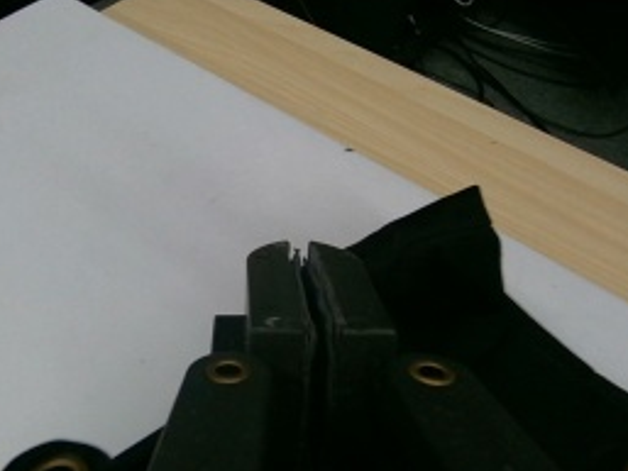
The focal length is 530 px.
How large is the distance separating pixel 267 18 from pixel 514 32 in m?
1.379

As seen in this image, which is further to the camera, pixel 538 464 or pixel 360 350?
pixel 360 350

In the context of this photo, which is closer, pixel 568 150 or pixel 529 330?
pixel 529 330

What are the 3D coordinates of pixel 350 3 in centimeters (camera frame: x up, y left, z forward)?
(50.9, -7.7, 119.4)

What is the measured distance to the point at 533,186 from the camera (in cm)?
27.0

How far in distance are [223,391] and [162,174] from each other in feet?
0.564

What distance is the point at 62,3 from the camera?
0.291 m

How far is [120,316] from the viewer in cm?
17.9

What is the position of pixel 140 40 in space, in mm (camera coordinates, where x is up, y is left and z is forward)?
(105, 93, 277)

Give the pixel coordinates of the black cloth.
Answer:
(460, 247)

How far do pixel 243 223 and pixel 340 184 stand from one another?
0.046 m

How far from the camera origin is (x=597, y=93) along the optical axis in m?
1.431

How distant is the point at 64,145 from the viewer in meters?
0.226

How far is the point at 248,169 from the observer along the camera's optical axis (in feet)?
0.749

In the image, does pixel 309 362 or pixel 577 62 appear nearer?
pixel 309 362

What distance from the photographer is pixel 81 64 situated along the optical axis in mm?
261

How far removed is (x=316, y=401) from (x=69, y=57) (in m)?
0.251

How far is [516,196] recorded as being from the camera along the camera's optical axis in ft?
0.866
